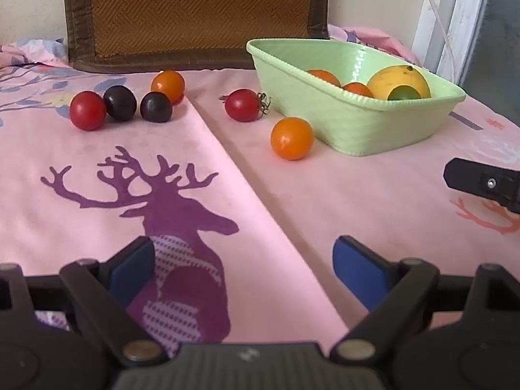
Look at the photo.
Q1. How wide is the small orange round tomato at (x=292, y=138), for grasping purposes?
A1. approximately 3.0cm

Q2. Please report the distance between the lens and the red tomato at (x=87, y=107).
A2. approximately 24.7cm

